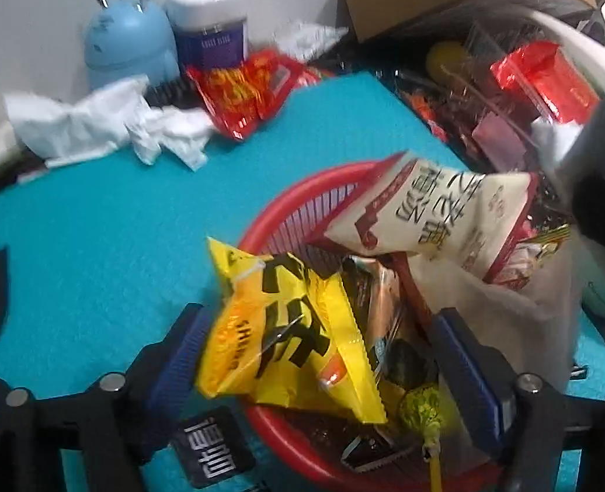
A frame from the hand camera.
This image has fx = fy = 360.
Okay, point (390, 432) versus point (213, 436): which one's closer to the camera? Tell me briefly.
Checking point (390, 432) against point (213, 436), the one with less depth is point (390, 432).
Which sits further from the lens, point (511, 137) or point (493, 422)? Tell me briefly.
For point (493, 422) versus point (511, 137), the deeper object is point (511, 137).
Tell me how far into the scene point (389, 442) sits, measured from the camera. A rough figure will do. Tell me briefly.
Point (389, 442) sits 0.14 metres from the camera.
